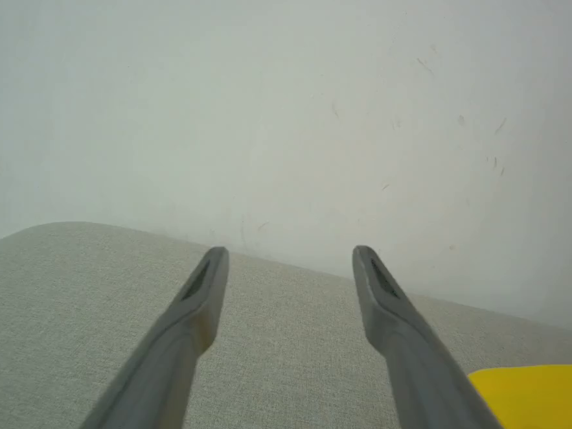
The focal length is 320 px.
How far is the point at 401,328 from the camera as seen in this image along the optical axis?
0.240ft

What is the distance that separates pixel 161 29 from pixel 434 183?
513 mm

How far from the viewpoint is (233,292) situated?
373mm

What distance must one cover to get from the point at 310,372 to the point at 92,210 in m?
0.571

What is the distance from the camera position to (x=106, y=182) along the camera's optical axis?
0.624m

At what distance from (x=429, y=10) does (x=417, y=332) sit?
1.723ft

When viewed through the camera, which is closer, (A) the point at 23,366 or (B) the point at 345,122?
(A) the point at 23,366

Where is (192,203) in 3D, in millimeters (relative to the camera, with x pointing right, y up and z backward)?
(-176, 20, -615)

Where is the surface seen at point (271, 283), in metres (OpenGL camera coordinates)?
(-0.018, -0.088, -0.411)

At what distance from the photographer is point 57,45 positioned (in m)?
0.540

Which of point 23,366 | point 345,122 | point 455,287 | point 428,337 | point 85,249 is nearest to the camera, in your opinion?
point 428,337

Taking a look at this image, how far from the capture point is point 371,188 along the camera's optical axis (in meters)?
0.552

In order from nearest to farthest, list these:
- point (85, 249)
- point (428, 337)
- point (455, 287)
point (428, 337) → point (85, 249) → point (455, 287)

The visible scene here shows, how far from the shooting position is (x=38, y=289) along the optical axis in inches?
12.86

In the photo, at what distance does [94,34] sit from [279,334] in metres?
0.557

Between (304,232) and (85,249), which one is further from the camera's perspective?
(304,232)

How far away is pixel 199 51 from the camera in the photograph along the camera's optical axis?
0.513 meters

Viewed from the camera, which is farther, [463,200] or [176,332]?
[463,200]

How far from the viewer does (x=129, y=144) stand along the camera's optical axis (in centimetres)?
58.9

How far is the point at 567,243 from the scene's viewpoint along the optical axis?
1.762 ft

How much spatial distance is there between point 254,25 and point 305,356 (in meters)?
0.468

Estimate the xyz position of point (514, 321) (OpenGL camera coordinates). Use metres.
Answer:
(0.330, -0.156, -0.443)

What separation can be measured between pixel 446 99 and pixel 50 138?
2.305 feet
